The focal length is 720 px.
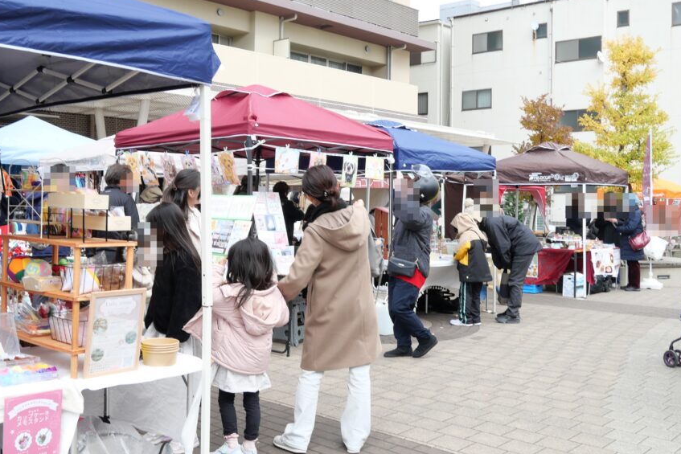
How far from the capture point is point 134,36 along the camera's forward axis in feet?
11.2

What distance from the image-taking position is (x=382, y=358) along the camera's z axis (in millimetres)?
8223

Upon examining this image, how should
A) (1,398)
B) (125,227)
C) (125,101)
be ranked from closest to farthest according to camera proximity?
(1,398)
(125,227)
(125,101)

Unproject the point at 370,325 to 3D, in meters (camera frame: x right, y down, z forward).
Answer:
(0.21, 0.70, 5.09)

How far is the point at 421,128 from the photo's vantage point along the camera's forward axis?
20658 mm

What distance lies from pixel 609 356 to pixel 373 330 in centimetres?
464

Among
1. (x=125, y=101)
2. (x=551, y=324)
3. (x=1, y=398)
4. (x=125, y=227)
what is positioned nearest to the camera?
(x=1, y=398)

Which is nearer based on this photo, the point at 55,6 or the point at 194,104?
the point at 55,6

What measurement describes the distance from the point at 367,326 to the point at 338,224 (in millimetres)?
764

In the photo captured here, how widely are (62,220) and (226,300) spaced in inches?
49.0

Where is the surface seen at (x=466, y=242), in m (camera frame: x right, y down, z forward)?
(1.75, 0.21, 10.17)

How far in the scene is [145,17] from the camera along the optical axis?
3.49 m

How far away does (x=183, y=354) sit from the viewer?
422 centimetres

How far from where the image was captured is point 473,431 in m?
5.71

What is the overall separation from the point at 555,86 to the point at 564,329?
24.5 meters

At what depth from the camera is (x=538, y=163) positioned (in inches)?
572

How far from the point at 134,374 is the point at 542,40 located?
1277 inches

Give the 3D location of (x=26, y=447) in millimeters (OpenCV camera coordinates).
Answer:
(-1376, 971, 3093)

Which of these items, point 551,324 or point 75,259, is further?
point 551,324

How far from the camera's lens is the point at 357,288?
504cm

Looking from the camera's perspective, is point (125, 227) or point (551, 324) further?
point (551, 324)

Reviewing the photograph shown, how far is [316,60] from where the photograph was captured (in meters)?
24.3

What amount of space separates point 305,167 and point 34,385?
613 cm
